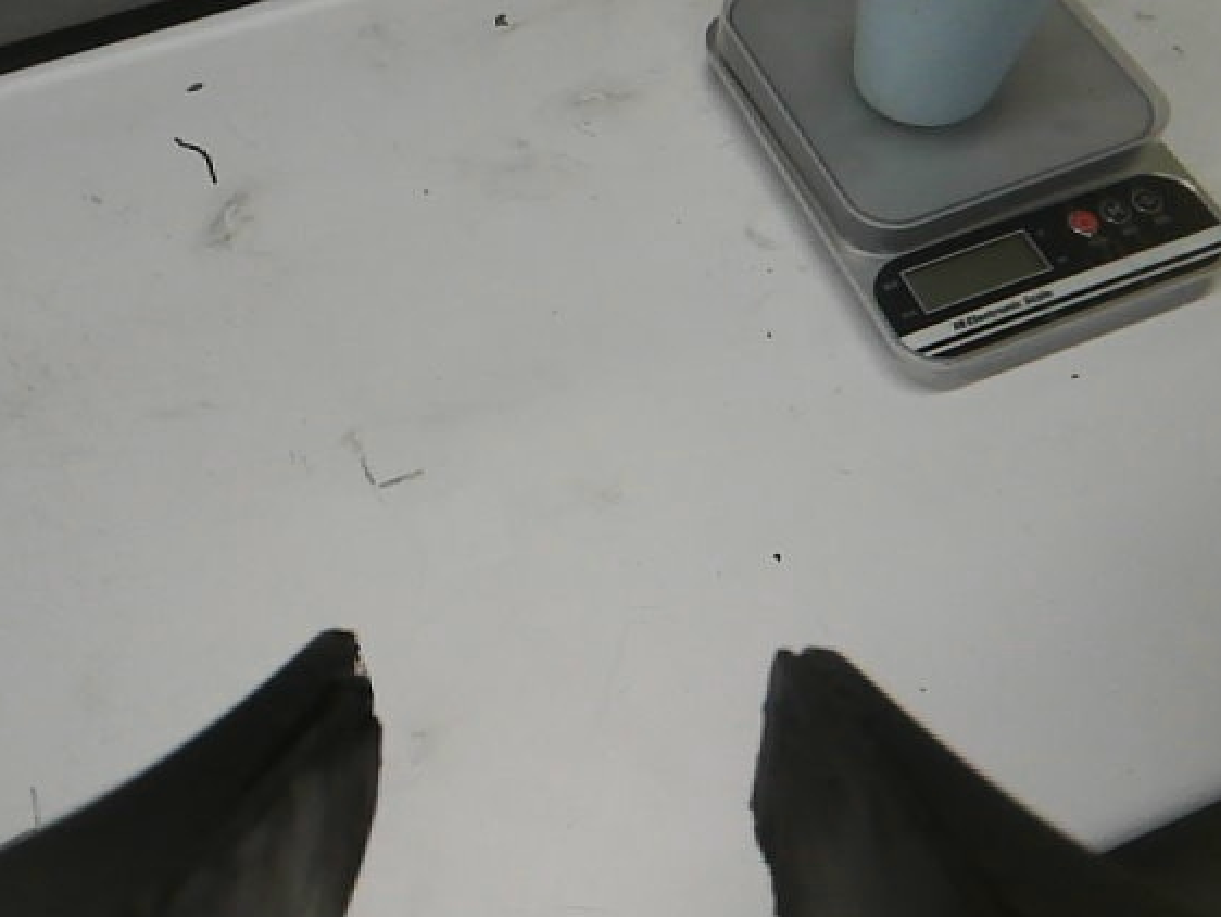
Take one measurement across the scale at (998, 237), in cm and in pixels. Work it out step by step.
Real span ≈ 14.8 cm
Opposite edges: (824, 234), (1120, 48)
Span in the image = √((1120 - 824)² + (234 - 48)²) = 350 px
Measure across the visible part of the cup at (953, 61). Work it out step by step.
Real span ≈ 5.7 cm
Opposite edges: (854, 61), (1013, 61)
Span in the image = 1013 - 854 = 159 px
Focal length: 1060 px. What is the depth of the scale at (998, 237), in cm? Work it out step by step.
Distance from the camera = focal length × real span / span in the image = 1060 × 14.8 / 350 = 44.8 cm
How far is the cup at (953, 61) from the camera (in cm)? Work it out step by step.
Distance from the camera = focal length × real span / span in the image = 1060 × 5.7 / 159 = 38.0 cm
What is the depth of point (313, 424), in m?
0.413
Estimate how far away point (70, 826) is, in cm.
7.7
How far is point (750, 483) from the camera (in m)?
0.395
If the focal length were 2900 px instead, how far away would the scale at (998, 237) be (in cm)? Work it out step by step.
Distance from the camera = focal length × real span / span in the image = 2900 × 14.8 / 350 = 122.6 cm
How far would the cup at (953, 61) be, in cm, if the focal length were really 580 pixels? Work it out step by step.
Distance from the camera = focal length × real span / span in the image = 580 × 5.7 / 159 = 20.8 cm
